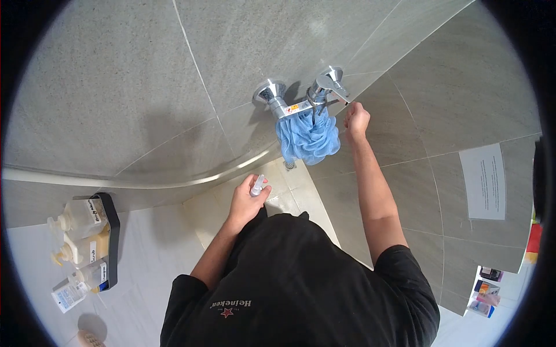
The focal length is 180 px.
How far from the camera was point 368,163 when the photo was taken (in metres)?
0.407

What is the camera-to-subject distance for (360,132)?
1.434 feet

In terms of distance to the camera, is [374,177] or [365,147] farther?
[365,147]

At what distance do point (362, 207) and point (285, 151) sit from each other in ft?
0.762

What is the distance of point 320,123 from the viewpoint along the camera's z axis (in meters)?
0.351

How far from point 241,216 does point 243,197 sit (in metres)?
0.046

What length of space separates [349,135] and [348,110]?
0.281 feet

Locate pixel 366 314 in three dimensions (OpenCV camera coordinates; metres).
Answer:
(0.120, 0.175, 0.161)

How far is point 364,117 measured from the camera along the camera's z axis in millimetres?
431

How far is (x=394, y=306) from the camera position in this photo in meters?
0.157

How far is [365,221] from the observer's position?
1.249 feet

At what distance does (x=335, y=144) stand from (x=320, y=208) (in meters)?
1.146

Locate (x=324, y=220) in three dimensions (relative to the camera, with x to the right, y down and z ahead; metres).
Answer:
(0.424, 0.334, 1.469)

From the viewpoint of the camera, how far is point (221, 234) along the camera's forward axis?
0.402m

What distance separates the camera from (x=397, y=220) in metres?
0.322

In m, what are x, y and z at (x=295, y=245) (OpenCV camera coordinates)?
(0.041, 0.131, 0.346)

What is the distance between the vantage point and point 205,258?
379 mm

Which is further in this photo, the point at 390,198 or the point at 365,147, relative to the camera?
the point at 365,147

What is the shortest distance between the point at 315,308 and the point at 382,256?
176 millimetres

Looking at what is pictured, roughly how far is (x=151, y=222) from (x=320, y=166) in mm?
1250
